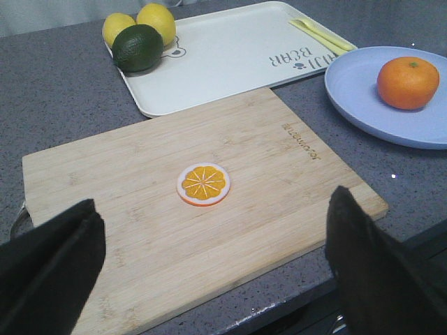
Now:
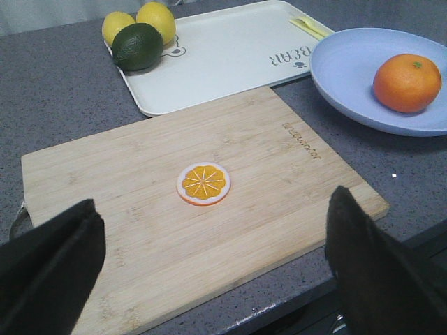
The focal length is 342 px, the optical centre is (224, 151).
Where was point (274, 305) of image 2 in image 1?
[273, 305]
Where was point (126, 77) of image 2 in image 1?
[126, 78]
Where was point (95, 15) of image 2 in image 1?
[95, 16]
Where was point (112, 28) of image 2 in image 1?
[112, 30]
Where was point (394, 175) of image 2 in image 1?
[393, 176]
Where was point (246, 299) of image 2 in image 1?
[245, 299]
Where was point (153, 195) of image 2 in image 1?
[153, 196]
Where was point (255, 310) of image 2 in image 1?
[254, 310]
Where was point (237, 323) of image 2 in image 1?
[237, 323]
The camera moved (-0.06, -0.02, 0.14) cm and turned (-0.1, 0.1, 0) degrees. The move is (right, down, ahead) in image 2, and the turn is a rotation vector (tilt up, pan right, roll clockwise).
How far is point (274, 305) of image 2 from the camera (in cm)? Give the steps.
Match in image 1: (273, 305)
Lens distortion: small
Without the rotation = (273, 305) rotated by (0.1, -0.1, 0) degrees = (272, 304)
Parallax in x = 272 - 274 = -2 px, too small to triangulate
Estimated depth ~ 28.8 cm
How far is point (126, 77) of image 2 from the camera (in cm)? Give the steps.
Match in image 1: (126, 78)
Lens distortion: small
Without the rotation = (126, 78) rotated by (0.1, -0.1, 0) degrees = (125, 77)
Parallax in x = 125 - 126 = -1 px, too small to triangulate
Estimated depth ~ 53.3 cm
